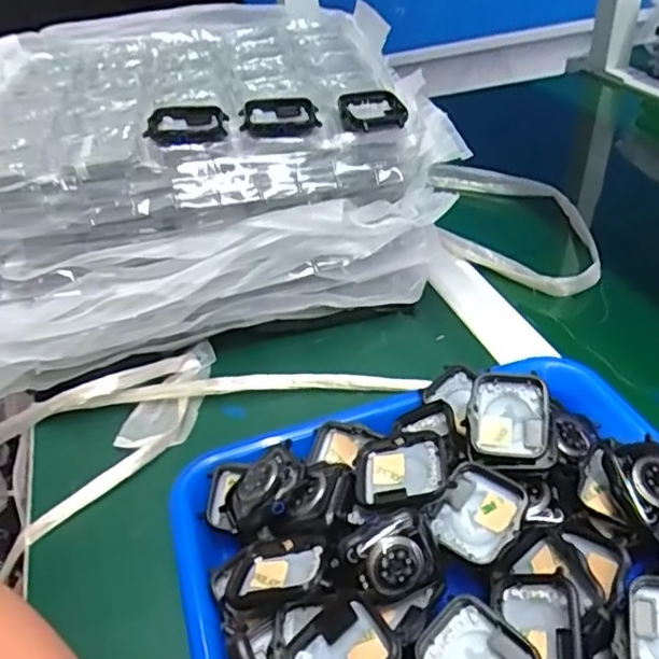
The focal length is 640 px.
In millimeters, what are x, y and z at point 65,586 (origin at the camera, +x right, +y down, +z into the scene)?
(-149, 145, 364)

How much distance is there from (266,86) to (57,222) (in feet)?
0.557

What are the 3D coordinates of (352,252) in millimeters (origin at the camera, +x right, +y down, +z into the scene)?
(16, -52, 436)

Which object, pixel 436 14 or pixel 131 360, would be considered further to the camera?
pixel 436 14

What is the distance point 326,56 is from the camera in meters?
0.496

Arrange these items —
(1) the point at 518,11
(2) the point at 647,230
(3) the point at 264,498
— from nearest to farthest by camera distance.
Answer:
(3) the point at 264,498 < (2) the point at 647,230 < (1) the point at 518,11

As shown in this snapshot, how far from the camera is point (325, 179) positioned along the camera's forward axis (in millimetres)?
401

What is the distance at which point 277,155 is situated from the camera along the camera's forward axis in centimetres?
38.9

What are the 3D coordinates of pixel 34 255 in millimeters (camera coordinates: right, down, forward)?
(-181, -45, 397)

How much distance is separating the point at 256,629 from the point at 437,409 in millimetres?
143

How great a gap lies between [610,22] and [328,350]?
0.636 metres

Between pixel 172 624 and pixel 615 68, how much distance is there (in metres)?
0.834

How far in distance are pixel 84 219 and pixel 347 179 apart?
16.3 cm

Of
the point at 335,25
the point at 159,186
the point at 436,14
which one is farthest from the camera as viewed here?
the point at 436,14

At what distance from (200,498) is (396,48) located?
1.188 m

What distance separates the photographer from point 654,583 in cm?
27.0

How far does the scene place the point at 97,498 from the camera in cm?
36.6

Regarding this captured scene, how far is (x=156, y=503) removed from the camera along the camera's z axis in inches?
15.25

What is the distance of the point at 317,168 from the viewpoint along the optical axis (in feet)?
1.298

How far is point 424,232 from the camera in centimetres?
44.6

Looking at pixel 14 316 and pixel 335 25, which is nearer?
pixel 14 316

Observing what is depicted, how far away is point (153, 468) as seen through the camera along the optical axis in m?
0.385
